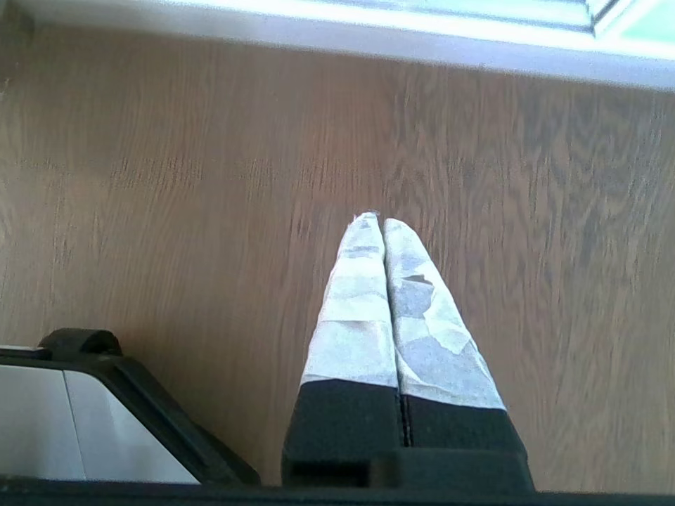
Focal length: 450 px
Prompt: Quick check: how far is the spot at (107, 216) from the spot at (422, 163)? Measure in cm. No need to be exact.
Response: 48 centimetres

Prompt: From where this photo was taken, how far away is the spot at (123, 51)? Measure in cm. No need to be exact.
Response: 69 centimetres

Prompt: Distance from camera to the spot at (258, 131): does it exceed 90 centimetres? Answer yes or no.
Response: No

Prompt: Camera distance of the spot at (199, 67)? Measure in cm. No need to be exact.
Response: 70 centimetres

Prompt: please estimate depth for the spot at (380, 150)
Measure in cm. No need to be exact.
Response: 70 centimetres

